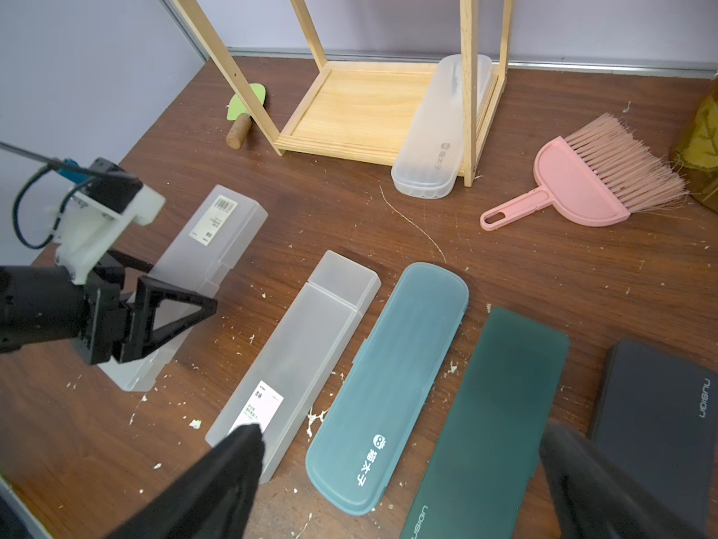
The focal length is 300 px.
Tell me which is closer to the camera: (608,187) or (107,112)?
(608,187)

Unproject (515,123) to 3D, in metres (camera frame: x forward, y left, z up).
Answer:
(0.389, -0.213, 0.184)

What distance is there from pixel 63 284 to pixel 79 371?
0.24 meters

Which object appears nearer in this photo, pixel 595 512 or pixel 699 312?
pixel 595 512

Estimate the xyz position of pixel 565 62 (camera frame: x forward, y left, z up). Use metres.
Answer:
(0.406, -0.298, 0.279)

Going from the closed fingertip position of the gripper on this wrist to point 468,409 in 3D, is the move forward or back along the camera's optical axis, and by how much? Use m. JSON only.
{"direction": "forward", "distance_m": 0.152}

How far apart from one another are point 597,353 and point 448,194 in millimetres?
224

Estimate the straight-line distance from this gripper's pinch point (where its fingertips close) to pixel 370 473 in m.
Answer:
0.19

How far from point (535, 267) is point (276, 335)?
285 mm

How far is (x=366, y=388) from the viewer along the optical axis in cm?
28.9

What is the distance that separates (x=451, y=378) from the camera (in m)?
0.28

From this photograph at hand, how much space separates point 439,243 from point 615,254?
0.18 meters

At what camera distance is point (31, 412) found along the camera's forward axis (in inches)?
17.00

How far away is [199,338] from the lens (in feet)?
1.31

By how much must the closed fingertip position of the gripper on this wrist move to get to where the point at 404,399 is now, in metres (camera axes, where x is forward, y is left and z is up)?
(0.179, -0.032, -0.060)

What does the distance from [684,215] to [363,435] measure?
1.234 feet

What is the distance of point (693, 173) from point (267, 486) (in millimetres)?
509

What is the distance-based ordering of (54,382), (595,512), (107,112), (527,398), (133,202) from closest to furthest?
(595,512) < (527,398) < (133,202) < (54,382) < (107,112)

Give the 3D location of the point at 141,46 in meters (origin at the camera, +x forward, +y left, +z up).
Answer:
(0.666, 0.437, 0.422)

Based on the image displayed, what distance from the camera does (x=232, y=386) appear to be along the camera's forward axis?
35.6 cm

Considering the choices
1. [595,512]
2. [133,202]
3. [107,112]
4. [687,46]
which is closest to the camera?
[595,512]

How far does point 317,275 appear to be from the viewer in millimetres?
360

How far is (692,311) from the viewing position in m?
0.24

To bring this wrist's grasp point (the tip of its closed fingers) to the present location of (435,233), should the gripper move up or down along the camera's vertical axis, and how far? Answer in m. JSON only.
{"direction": "up", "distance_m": 0.091}

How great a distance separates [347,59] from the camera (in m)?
0.57

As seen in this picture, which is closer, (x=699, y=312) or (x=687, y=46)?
(x=699, y=312)

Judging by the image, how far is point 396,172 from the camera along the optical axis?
365 mm
